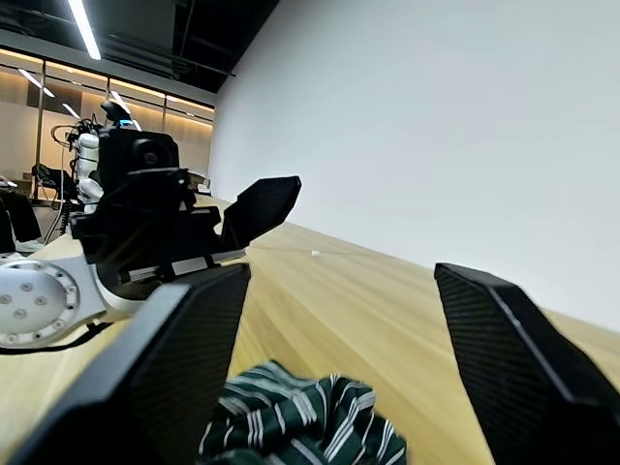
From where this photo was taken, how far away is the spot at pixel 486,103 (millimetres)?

about 754 mm

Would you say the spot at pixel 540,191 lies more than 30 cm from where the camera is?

yes

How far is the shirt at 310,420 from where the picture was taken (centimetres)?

about 21.6 cm

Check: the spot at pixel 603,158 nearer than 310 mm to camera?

no

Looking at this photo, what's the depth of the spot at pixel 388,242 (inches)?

about 39.1 in

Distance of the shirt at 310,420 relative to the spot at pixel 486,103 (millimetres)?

about 857 mm

